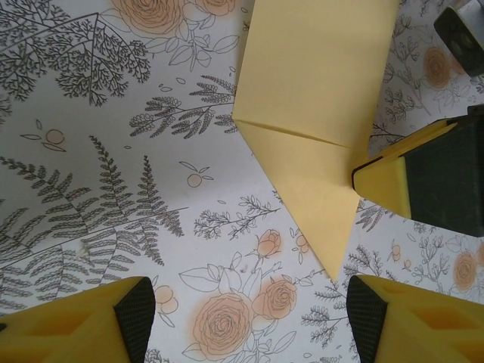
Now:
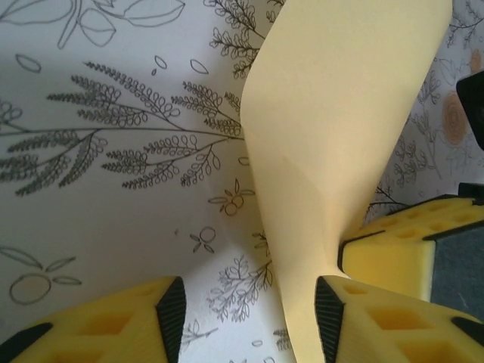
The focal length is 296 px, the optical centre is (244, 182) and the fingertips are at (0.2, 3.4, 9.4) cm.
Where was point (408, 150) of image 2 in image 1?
[396, 96]
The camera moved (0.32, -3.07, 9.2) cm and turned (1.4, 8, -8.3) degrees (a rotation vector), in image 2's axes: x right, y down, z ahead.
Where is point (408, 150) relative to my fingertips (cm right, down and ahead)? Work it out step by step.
Same point in image 1: (396, 96)
Lens distortion: small
With the camera's turn undone = (396, 96) rotated by (-1.4, -8, 8.3) degrees = (356, 127)
Disparity in x = 356 − 408 = -52 px
Pixels from centre = 356 − 244 = 112 px
Depth = (focal length × move right − pixels from centre × move ahead) ÷ disparity = (296 × 0.32 − 112 × 9.2) ÷ (-52) = (94.72 − 1030.4) ÷ (-52) = -935.68 ÷ (-52) = 18.0 cm
Right of the camera = (x − centre x) × depth ÷ focal length = (408 − 244) × 18.0 ÷ 296 = 10.0 cm
Down from the camera = (y − centre y) × depth ÷ focal length = (150 − 182) × 18.0 ÷ 296 = -1.9 cm
Offset = (right, down, depth) − fingertips = (10.0, -1.9, 18.0) − (0.2, 3.4, 9.4) = (9.8, -5.3, 8.6) cm
Between the fingers? no
